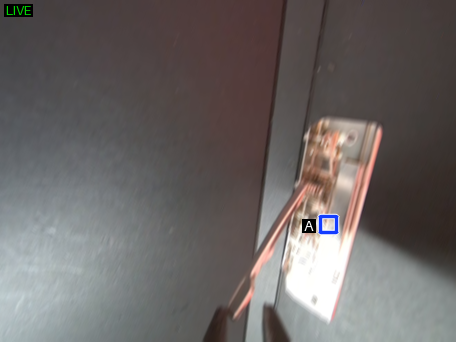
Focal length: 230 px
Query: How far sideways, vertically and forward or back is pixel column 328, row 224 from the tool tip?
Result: right 4.6 centimeters, up 1.7 centimeters, forward 3.8 centimeters
